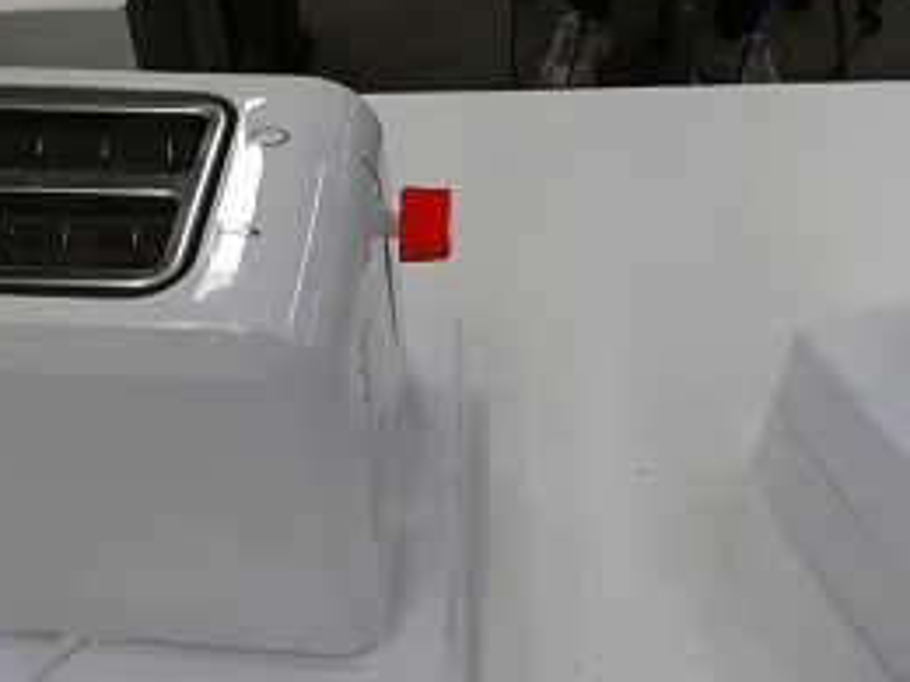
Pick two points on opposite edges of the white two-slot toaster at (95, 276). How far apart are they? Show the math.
Actual size: about 22.6 cm
Edge pixels: (87, 639), (100, 76)
Size in the image = sqrt((100 - 87)^2 + (639 - 76)^2) = 563 px
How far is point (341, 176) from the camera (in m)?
0.370
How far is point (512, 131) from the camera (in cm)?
75.4
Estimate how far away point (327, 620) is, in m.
0.403
